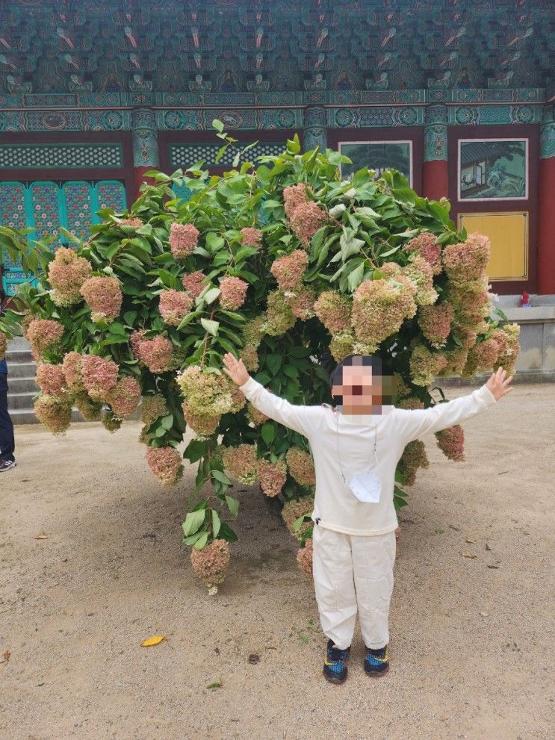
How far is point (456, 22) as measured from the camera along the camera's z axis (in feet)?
31.5

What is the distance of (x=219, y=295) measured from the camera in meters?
2.62

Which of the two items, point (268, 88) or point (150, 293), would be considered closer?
point (150, 293)

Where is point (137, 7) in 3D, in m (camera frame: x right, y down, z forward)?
(-2.33, -6.01, 9.08)

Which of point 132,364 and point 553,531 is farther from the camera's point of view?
point 553,531

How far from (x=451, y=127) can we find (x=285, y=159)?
29.6ft

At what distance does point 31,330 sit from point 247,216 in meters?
1.29

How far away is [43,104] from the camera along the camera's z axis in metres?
9.79

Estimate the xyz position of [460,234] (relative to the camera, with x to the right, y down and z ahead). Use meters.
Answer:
(0.88, -0.65, 2.62)

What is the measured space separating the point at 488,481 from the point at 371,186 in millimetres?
3074

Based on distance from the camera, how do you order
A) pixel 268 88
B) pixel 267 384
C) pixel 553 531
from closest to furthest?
1. pixel 267 384
2. pixel 553 531
3. pixel 268 88

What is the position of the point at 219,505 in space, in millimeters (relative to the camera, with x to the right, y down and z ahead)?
(-448, 1059, 4266)

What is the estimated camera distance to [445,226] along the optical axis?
2.64 meters

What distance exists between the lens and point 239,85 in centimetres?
1004

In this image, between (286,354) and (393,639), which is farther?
(286,354)

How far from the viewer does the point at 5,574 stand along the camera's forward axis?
10.8 ft

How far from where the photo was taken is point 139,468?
546cm

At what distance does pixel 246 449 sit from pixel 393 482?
949mm

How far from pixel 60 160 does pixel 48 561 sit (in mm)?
8586

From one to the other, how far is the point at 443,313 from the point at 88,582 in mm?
2480

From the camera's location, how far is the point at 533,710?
205cm

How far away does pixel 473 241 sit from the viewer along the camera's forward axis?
2.50 metres

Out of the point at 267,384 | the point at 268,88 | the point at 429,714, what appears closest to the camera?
the point at 429,714
